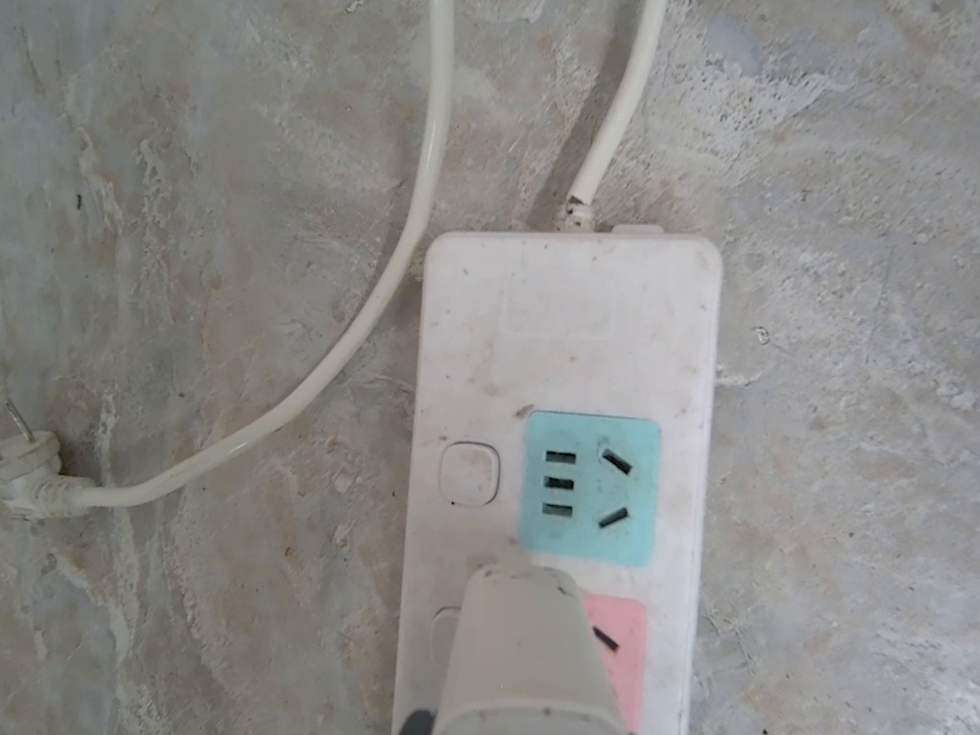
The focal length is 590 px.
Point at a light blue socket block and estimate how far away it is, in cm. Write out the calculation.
Location: (585, 533)
Endpoints: (523, 483), (657, 494)
Size in pixels = √((657 - 523)² + (494 - 483)²) = 134 px
Actual size ≈ 3.4 cm
Distance from the camera = focal length · actual size / size in pixels = 590 · 3.4 / 134 = 15.0 cm
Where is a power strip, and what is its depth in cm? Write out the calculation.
Location: (568, 341)
Endpoints: (409, 495), (702, 517)
Size in pixels = √((702 - 409)² + (517 - 495)²) = 294 px
Actual size ≈ 7.7 cm
Distance from the camera = focal length · actual size / size in pixels = 590 · 7.7 / 294 = 15.5 cm
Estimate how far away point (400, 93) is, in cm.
19.5
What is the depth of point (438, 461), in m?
0.16
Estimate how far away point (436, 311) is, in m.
0.16
